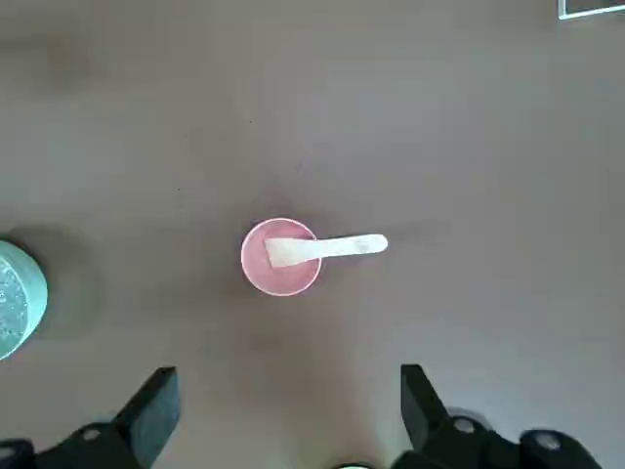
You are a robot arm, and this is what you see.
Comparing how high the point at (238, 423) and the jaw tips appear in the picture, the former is lower.
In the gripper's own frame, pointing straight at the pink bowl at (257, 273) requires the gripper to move down.
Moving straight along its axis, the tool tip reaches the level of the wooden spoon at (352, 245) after 37.2 cm.
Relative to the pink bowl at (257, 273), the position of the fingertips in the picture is lower.
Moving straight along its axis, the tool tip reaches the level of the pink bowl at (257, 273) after 42.8 cm.
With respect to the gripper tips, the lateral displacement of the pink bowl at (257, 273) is 8.1 cm left.
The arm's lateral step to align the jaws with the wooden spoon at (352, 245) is 6.0 cm right.
